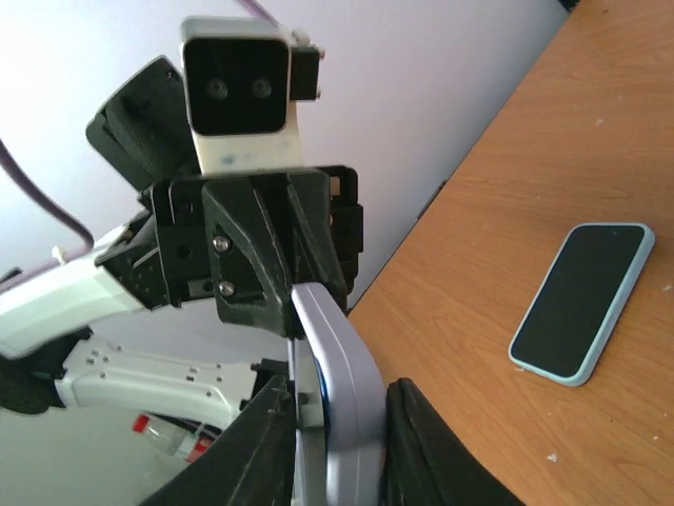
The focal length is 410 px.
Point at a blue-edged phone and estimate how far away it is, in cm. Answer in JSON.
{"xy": [570, 320], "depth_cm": 34.6}
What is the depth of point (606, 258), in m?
0.35
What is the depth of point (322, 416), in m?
0.07
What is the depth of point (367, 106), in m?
0.70
